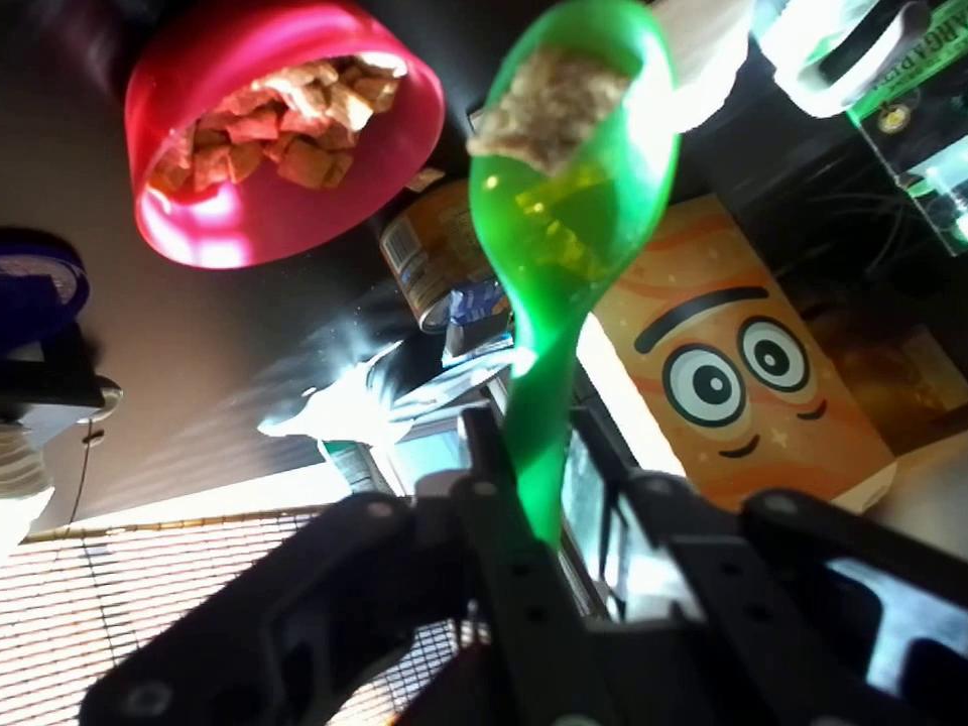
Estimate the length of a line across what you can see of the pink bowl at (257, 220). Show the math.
Real span ≈ 12.1 cm
Edges: (126, 134), (439, 134)
Span in the image = 439 - 126 = 313 px
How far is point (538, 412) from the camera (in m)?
0.15
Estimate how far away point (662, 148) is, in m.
0.13
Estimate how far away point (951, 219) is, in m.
0.46
